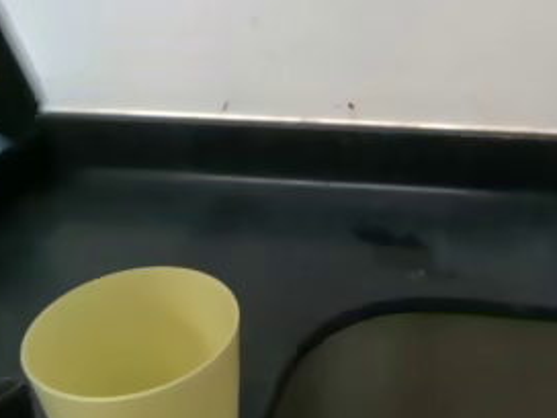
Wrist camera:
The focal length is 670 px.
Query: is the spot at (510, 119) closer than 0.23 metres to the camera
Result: nope
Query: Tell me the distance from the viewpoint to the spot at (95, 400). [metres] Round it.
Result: The spot at (95, 400) sits about 0.22 metres away.
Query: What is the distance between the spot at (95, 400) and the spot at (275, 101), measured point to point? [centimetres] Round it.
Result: It's about 34 centimetres.
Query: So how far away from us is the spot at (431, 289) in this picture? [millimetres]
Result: Somewhere near 403 millimetres.
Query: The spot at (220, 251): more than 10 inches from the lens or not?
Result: yep
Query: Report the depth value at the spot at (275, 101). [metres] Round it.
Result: The depth is 0.53 metres.
